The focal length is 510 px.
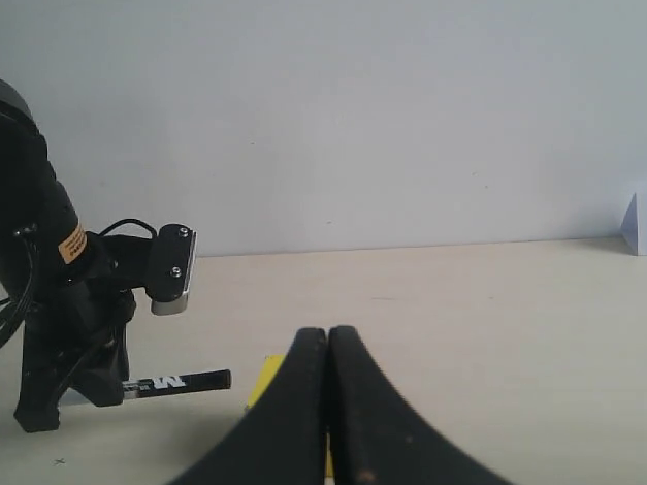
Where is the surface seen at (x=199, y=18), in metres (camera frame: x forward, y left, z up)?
(0.620, 0.153, 0.277)

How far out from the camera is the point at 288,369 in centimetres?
9.5

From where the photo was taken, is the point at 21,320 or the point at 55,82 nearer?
the point at 21,320

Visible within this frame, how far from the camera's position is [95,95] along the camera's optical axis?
0.66m

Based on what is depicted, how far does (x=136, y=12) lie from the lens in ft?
2.05

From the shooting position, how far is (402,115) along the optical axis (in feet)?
2.09

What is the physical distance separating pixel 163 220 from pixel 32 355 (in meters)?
0.39

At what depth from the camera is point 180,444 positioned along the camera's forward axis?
400 mm

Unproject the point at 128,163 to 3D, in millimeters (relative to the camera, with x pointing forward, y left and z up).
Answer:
(686, 264, 107)

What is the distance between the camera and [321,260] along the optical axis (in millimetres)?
689

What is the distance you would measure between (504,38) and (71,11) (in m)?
0.53

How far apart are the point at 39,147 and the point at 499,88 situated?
510mm

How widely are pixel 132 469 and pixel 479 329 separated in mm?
328

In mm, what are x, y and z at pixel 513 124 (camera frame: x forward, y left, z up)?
(630, -235, 147)

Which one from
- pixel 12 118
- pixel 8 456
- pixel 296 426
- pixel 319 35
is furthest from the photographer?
pixel 319 35

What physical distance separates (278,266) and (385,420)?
2.004 ft

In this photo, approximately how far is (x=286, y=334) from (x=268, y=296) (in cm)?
9.0

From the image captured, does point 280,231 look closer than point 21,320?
No

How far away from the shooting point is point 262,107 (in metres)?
0.65

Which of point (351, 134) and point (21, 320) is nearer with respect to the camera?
point (21, 320)

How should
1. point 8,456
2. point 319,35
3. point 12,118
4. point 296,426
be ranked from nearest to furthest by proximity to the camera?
1. point 296,426
2. point 12,118
3. point 8,456
4. point 319,35

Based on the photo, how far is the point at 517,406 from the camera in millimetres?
403

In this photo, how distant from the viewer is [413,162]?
65.8cm
